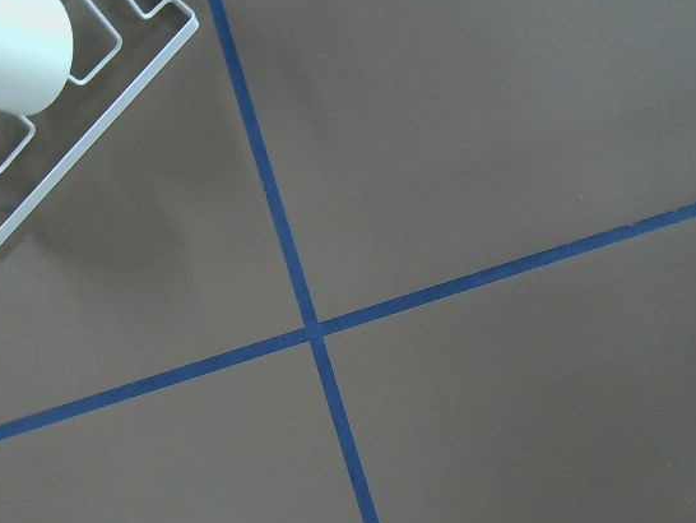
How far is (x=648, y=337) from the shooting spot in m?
0.408

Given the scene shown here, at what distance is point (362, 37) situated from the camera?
43.5 centimetres

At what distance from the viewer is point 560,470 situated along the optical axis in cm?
39.7

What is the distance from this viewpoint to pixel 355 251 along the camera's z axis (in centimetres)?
41.6

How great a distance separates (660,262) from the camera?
1.359ft

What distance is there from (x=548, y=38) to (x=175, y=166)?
11.22 inches

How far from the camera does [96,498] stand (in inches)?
15.59

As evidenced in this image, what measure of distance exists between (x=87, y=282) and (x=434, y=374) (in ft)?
0.817

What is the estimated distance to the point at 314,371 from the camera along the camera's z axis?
40.6 cm

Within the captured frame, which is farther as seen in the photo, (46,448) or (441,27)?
(441,27)

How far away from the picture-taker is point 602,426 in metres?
0.401

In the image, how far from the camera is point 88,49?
43.1 centimetres

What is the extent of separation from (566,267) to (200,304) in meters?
0.256

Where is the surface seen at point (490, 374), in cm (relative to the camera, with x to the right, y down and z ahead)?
(9.8, 7.8, 40.5)

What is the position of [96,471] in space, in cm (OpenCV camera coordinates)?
(-17.0, 14.2, 39.8)

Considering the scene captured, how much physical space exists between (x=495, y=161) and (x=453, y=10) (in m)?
0.116

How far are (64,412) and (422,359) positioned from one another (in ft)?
0.813

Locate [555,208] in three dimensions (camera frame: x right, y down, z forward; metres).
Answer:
(0.146, -0.037, 0.419)

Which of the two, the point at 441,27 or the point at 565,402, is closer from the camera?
the point at 565,402

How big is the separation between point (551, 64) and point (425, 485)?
31.1cm
